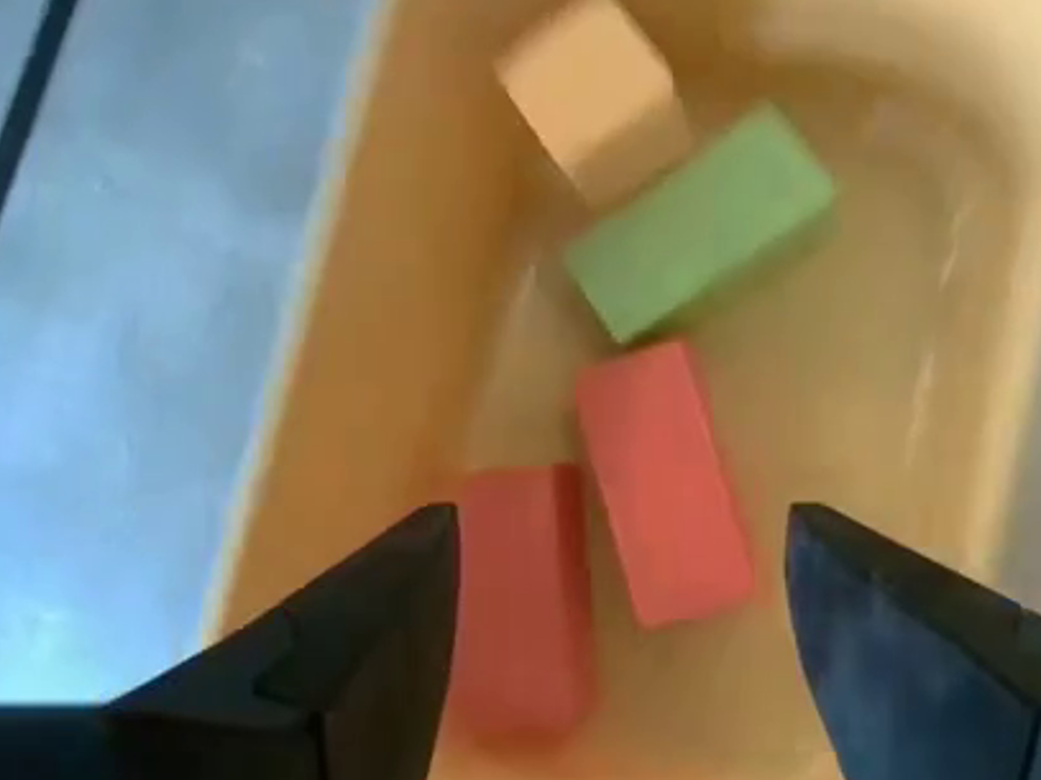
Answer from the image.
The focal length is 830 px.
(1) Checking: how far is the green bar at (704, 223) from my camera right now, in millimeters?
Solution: 187
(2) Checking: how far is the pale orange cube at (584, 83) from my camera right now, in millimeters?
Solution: 169
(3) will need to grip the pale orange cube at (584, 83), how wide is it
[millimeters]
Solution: 30
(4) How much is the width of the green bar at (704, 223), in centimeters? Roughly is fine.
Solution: 3
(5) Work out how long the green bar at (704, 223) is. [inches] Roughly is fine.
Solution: 2
